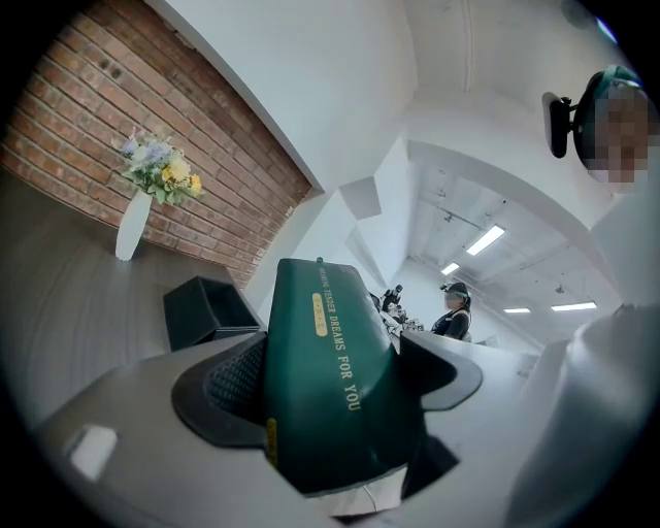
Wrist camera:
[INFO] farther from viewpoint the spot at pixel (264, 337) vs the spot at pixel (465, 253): The spot at pixel (465, 253)
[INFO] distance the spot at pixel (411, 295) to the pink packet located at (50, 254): Not in the image
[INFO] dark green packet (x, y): (308, 300)
